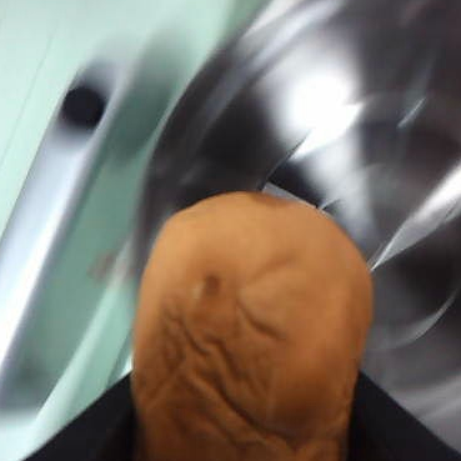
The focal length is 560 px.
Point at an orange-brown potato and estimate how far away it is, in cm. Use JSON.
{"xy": [251, 361], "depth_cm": 8.9}
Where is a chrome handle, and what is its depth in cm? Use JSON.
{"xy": [25, 286], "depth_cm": 19.7}
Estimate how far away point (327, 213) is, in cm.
22.7
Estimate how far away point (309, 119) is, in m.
0.222
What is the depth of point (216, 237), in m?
0.100
